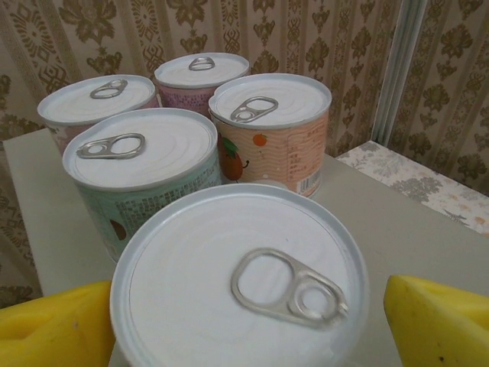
Operator: What's the left-right separation from the fingertips to the teal can @ (x=141, y=160)? In inches, please. Roughly is fine. Say it as you would aloud.
Robot: left: two inches
Operator: right of the claw: the pink-labelled can @ (x=80, y=105)? True or false?
Robot: false
Operator: would 3 inches of forward travel leave the gripper short of the pink-labelled can @ (x=80, y=105)
True or false?
Robot: true
